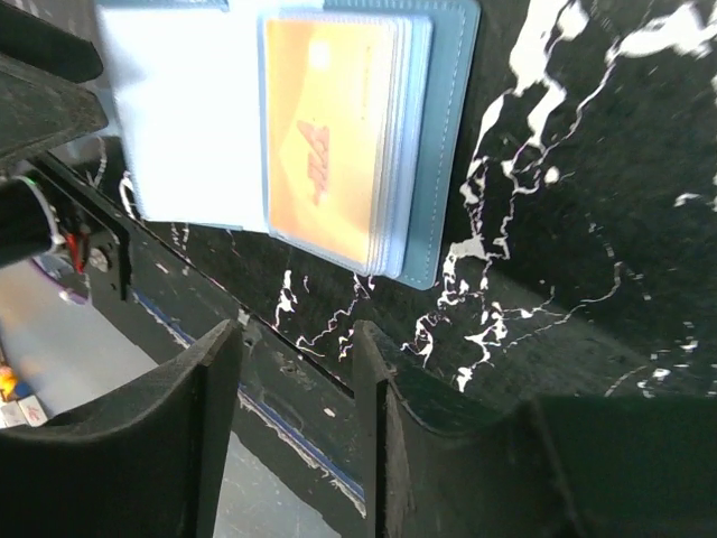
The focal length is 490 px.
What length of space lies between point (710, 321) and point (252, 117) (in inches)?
6.95

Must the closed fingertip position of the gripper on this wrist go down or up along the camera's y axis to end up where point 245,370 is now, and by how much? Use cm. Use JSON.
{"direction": "down", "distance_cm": 4.7}

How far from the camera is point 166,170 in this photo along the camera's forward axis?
0.717 feet

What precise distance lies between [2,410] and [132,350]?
18.87 inches

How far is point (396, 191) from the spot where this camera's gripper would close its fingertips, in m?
0.065

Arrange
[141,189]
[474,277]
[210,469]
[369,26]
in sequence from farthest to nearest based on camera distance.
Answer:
[141,189] > [474,277] > [369,26] > [210,469]

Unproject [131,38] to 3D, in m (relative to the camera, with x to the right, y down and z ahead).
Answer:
(-0.094, -0.096, 0.194)

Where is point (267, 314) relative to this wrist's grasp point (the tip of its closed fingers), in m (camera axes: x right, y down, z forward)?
(-0.032, 0.007, 0.124)

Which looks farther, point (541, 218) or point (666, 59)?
point (541, 218)

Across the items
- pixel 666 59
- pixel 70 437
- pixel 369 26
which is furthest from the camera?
pixel 369 26

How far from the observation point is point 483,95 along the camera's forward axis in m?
0.160

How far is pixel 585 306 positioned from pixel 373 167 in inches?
3.41

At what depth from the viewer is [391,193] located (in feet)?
0.587

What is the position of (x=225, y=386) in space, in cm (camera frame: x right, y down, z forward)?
(-3.4, 3.0, 12.1)

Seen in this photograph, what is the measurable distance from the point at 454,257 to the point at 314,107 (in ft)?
0.254

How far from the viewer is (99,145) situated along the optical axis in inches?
11.98

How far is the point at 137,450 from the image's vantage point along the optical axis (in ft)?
0.201

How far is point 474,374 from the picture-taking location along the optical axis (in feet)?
0.677

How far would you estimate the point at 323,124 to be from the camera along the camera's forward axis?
18.2cm

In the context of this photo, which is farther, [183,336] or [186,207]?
[183,336]

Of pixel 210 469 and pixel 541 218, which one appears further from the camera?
pixel 541 218

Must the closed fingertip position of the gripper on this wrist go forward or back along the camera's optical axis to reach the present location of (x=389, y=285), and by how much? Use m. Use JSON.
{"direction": "forward", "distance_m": 0.065}

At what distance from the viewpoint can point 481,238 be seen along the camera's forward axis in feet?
0.591

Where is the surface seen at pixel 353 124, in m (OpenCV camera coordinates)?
(-0.002, -0.051, 0.175)

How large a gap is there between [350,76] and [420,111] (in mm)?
28

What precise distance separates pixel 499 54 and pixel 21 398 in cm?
81.7

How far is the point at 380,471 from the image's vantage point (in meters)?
0.090
